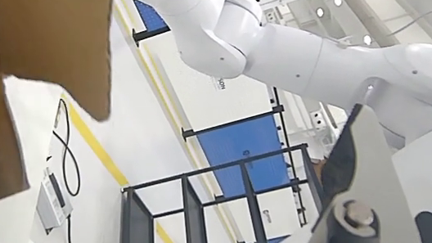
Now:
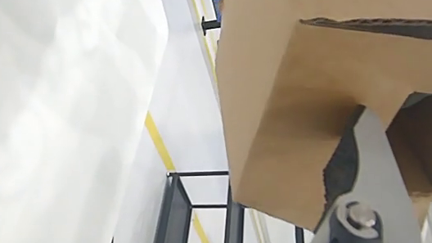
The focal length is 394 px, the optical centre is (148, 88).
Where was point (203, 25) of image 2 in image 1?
[135, 37]
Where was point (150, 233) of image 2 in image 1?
out of view
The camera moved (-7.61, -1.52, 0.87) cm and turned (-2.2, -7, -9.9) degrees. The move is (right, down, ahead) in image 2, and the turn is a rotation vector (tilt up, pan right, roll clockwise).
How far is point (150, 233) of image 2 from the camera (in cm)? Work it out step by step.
Same point in image 1: out of view, so can't triangulate
Depth by eye ~ 203.6 cm
